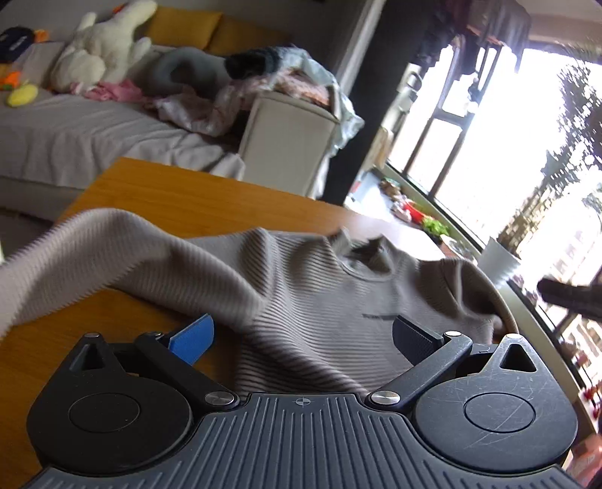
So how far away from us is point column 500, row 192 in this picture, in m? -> 2.004
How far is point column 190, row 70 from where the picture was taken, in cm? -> 98.2
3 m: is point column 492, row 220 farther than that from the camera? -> no
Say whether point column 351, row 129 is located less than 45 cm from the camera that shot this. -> no
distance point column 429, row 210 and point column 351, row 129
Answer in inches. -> 77.8
